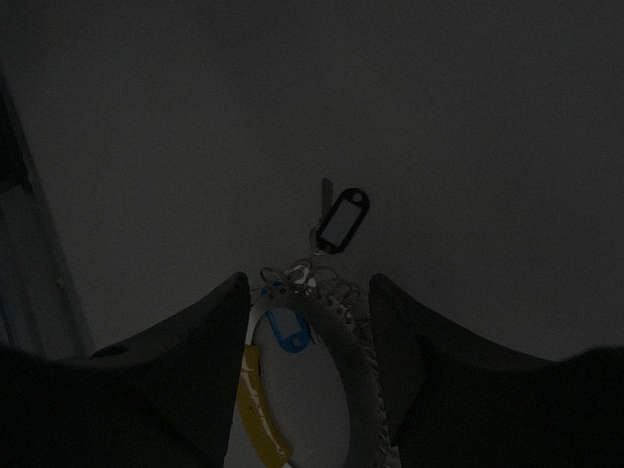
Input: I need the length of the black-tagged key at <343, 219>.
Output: Looks like 4.9 centimetres.
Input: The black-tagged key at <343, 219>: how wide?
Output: Approximately 2.2 centimetres.
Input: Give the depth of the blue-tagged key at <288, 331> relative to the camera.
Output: The blue-tagged key at <288, 331> sits about 24.7 centimetres away.
